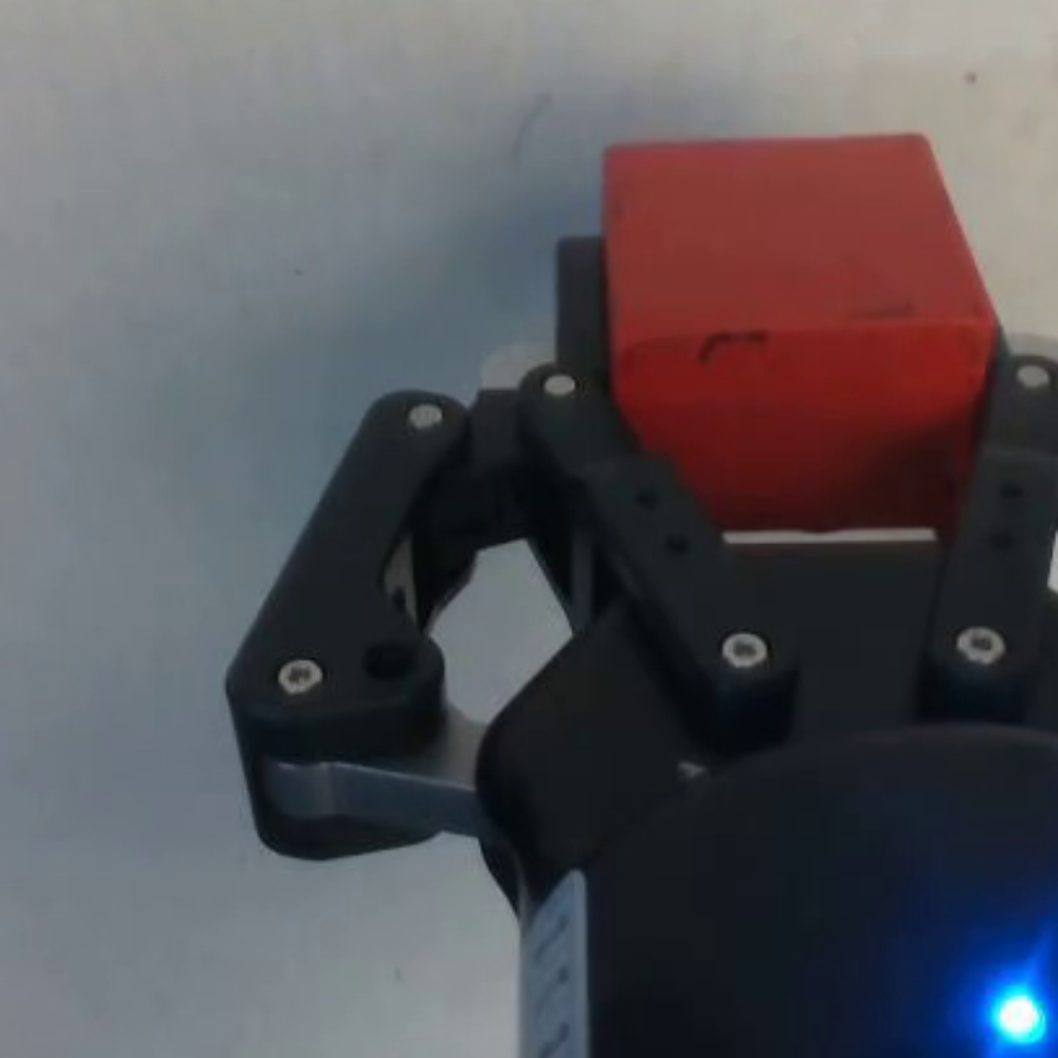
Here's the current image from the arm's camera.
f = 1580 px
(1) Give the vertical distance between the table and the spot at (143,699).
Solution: 0.0 centimeters
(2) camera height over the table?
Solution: 27.1 centimeters
